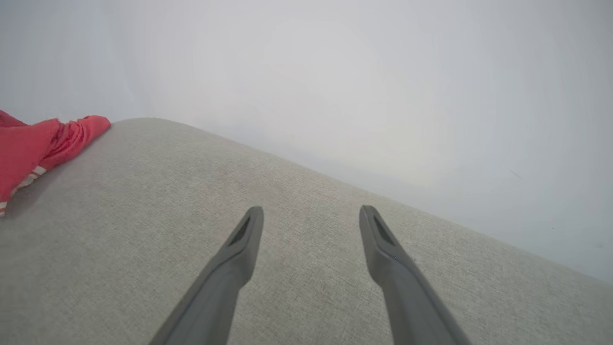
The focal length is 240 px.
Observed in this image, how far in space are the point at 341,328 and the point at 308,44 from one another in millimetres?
419

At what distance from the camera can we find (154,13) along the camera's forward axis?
558 millimetres

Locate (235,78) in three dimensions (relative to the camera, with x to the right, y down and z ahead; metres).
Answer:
(-0.158, -0.247, 0.521)

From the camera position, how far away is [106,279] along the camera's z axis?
0.187 meters

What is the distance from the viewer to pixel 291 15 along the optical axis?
1.279 feet

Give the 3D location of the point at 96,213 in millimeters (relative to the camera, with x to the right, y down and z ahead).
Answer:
(-222, 25, 244)

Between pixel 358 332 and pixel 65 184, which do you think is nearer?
pixel 358 332

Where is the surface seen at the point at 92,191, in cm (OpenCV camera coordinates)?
(-25.6, 0.2, 27.5)

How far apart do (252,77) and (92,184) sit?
0.346 m

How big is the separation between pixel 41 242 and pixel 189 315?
273 millimetres

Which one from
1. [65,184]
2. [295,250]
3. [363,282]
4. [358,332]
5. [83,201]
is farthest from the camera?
[65,184]

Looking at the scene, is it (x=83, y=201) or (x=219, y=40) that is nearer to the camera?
(x=83, y=201)

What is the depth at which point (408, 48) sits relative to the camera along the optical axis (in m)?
0.331

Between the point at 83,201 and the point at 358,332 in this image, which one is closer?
the point at 358,332

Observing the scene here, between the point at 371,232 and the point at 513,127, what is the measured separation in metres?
0.355

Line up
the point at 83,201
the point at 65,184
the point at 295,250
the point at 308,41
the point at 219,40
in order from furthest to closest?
the point at 219,40 > the point at 308,41 > the point at 65,184 > the point at 83,201 > the point at 295,250

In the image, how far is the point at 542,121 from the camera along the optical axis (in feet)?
0.967

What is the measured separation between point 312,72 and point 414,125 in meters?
0.198

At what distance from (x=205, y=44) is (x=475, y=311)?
646 mm

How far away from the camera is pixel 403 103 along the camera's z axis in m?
0.371

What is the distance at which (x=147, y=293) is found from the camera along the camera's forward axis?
0.178 meters

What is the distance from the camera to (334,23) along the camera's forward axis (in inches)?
14.28

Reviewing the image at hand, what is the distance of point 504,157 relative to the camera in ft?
1.108
